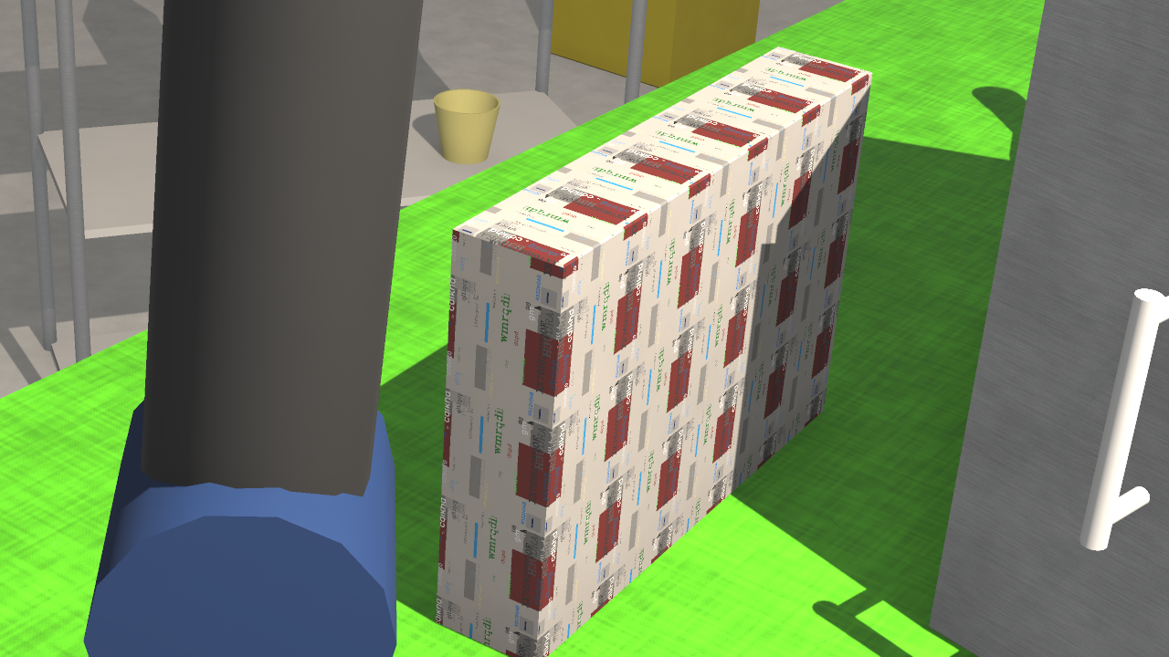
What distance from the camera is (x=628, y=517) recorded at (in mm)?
899

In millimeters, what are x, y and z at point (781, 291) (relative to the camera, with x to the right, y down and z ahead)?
(95, -18, 970)

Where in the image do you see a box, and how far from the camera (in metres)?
(639,343), 0.852 metres

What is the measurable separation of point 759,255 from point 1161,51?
0.246m

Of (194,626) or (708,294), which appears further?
(708,294)

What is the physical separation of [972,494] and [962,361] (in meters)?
0.281

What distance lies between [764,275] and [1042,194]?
183 mm

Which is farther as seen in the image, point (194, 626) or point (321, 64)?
point (194, 626)

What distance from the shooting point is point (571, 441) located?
0.825 metres

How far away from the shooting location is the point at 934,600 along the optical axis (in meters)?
0.898

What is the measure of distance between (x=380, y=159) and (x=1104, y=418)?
365 mm

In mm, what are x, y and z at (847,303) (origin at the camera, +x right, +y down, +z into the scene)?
(156, -15, 1190)

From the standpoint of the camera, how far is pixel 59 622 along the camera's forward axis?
86.9cm

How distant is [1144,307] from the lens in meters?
0.730

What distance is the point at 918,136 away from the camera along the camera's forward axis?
1.429 metres

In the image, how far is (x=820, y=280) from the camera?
1011mm

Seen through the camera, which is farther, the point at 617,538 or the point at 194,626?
the point at 617,538

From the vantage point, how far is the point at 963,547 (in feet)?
2.876
